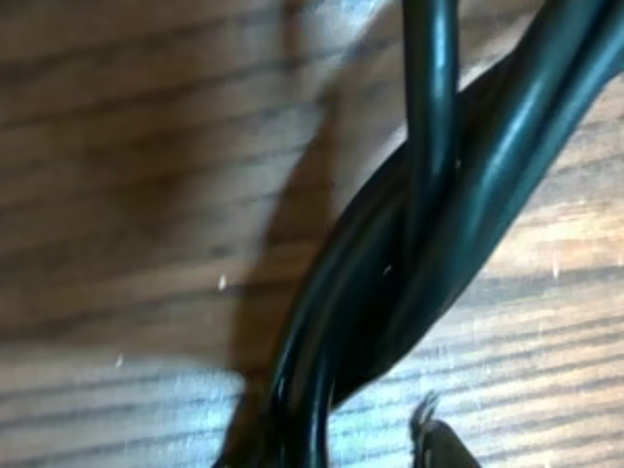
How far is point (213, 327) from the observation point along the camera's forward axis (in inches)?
4.10

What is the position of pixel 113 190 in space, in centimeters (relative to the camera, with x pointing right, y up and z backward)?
(-2.7, 0.6, -9.4)

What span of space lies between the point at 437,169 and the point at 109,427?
6.8 centimetres

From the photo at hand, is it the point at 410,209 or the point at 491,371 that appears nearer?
the point at 410,209

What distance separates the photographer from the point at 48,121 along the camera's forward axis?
0.089m

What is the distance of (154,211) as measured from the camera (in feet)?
0.314

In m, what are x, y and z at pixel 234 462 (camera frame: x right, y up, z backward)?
(-0.009, -0.026, -0.078)

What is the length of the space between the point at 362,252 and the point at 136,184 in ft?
0.109

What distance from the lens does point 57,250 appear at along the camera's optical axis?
0.096 m

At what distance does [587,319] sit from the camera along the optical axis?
0.381ft

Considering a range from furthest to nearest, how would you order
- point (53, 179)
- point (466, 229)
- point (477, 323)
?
point (477, 323)
point (53, 179)
point (466, 229)

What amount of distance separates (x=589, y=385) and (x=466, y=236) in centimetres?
6.7

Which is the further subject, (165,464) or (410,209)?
(165,464)

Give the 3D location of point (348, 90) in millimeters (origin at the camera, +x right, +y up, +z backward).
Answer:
(5, 20, -94)

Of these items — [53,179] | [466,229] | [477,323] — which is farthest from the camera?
[477,323]

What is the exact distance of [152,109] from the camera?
0.090m

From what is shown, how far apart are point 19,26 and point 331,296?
0.167 feet

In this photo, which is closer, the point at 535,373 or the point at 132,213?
the point at 132,213

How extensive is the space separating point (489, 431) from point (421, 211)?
6.4 centimetres

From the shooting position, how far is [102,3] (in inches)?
3.34

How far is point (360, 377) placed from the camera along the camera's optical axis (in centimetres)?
9.3

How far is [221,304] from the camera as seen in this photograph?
0.103 m
